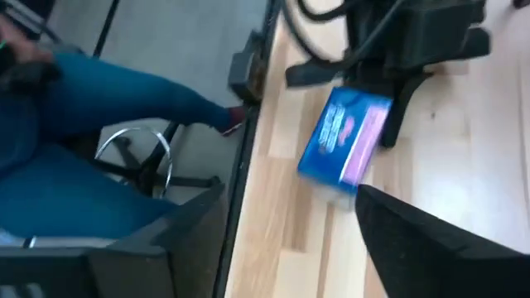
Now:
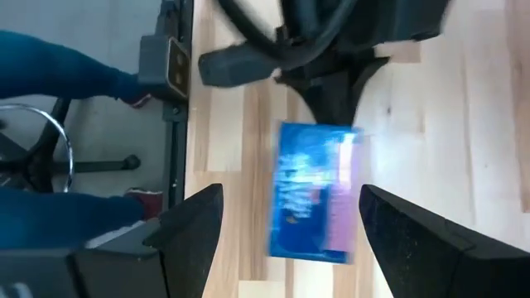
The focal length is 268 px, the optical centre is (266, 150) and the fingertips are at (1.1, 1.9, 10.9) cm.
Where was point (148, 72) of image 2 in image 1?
[234, 77]
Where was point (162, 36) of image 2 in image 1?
[248, 52]
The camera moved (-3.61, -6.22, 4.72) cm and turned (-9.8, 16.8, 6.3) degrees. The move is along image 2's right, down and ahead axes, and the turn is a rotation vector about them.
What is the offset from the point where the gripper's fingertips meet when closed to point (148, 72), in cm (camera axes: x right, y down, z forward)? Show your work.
Same point in image 1: (234, 77)
Lens distortion: small
With the camera's turn undone = (234, 77) rotated by (9.8, -16.8, -6.3) degrees = (131, 25)
Parallax in y = 25 - 72 = -47 px
Pixels from centre = 25 - 150 = -125 px
Depth = (focal length * move down - pixels from centre * move ahead) / parallax = (268 * (-6.22) - (-125) * 4.72) / (-47) = (-1666.96 - (-590)) / (-47) = -1076.96 / (-47) = 22.9 cm
Right of the camera = (x - centre x) * depth / focal length = (148 - 266) * 22.9 / 268 = -10.1 cm
Down from the camera = (y - centre y) * depth / focal length = (72 - 150) * 22.9 / 268 = -6.7 cm
From the fingertips = (right, down, depth) - fingertips = (-10.1, -6.7, 22.9) - (1.1, 1.9, 10.9) = (-11.2, -8.6, 12.0) cm
Between the fingers? no
